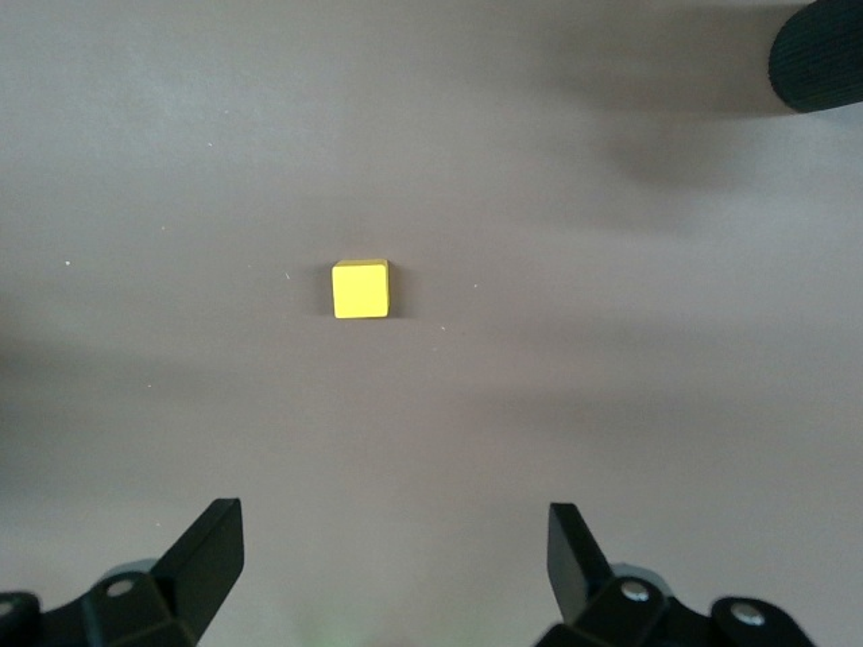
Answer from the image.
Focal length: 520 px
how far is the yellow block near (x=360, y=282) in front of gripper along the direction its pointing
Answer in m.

about 0.333 metres

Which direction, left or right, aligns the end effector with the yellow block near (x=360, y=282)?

left

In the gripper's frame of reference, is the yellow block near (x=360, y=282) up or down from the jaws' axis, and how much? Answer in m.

up 0.062 metres

